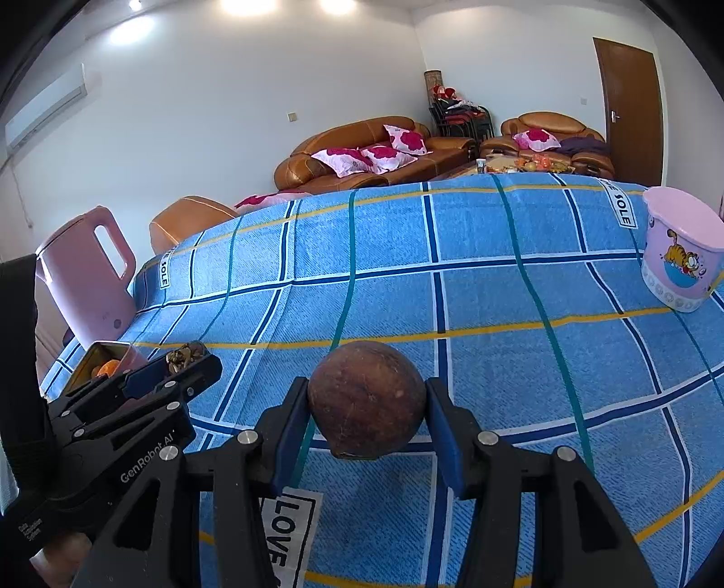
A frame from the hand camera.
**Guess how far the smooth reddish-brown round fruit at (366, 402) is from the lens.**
9.3 cm

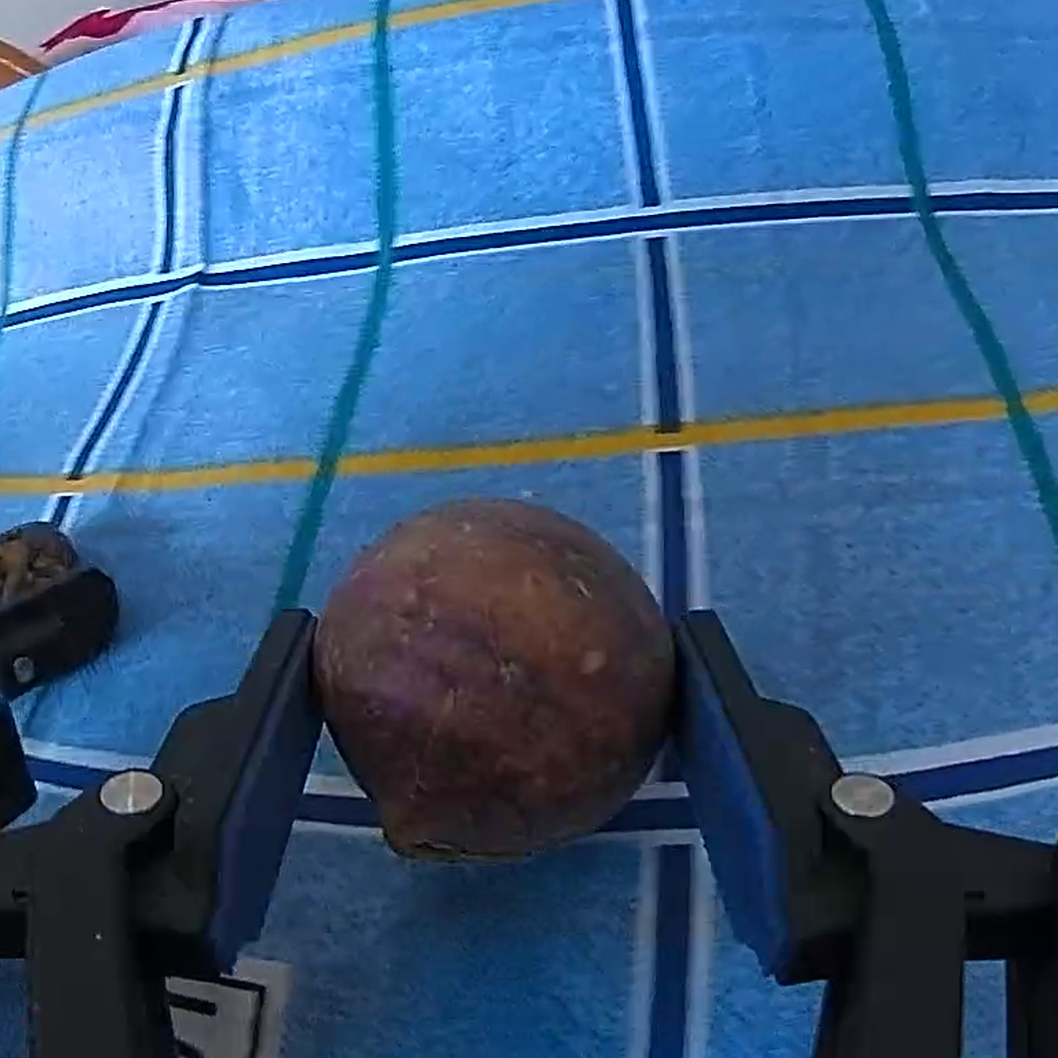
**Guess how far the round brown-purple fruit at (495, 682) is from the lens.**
9.3 cm

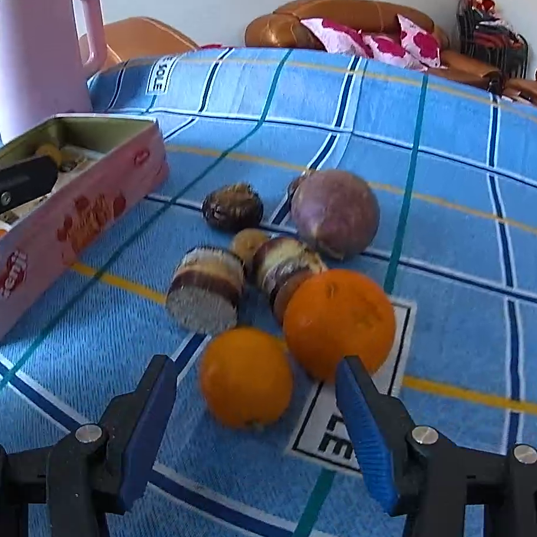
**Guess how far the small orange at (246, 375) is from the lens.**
12.2 cm

